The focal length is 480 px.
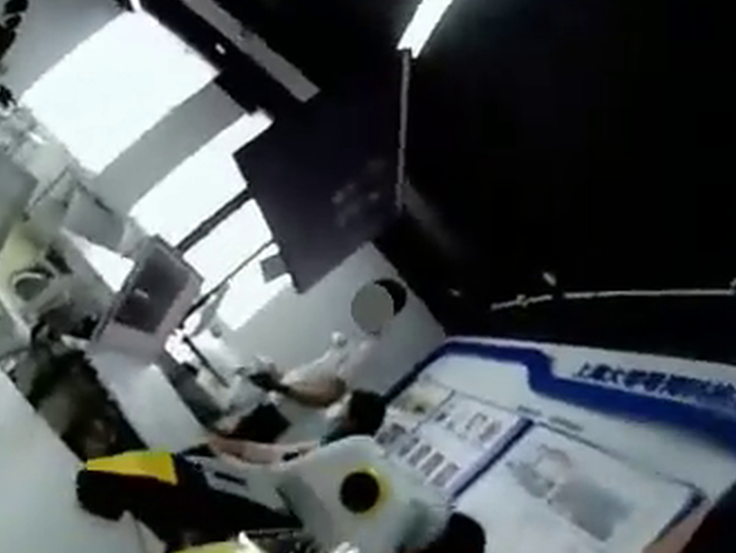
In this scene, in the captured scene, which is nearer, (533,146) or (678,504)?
(678,504)

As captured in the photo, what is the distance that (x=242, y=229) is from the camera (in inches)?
180.98

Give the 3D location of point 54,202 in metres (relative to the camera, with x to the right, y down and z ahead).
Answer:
(-2.866, -0.902, 3.756)

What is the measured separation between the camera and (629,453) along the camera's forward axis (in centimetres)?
173.2

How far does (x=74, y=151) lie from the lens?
13.712 ft

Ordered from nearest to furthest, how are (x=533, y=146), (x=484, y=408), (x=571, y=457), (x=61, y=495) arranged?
(x=61, y=495) < (x=571, y=457) < (x=533, y=146) < (x=484, y=408)

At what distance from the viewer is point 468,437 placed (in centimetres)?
276.1

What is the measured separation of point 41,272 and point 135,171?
285.5cm

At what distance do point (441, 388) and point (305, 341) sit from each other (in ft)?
5.191

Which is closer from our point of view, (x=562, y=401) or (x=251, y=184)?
(x=251, y=184)

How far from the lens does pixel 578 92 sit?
2.146 m

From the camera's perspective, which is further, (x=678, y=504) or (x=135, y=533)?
(x=678, y=504)

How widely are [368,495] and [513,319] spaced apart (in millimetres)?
4001

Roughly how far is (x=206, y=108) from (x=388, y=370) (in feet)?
10.958

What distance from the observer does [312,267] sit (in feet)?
3.732

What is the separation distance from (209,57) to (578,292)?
423.5 cm

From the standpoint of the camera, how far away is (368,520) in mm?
227

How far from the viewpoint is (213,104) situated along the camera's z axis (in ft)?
15.228

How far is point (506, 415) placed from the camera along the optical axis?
272.0cm

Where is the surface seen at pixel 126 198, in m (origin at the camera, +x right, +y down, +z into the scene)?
(-2.370, -0.924, 4.331)

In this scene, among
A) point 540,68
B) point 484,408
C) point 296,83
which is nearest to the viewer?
point 540,68

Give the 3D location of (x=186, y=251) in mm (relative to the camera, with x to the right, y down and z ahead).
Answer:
(-373, -65, 945)

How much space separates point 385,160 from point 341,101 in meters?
0.276
